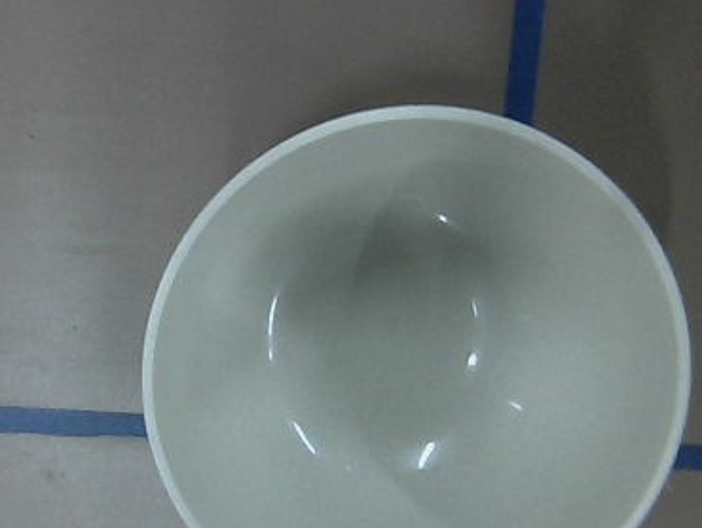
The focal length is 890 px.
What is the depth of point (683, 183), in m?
0.293
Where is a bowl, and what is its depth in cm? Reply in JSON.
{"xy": [420, 359], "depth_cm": 31.2}
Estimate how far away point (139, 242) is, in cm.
30.2
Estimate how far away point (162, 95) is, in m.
0.289
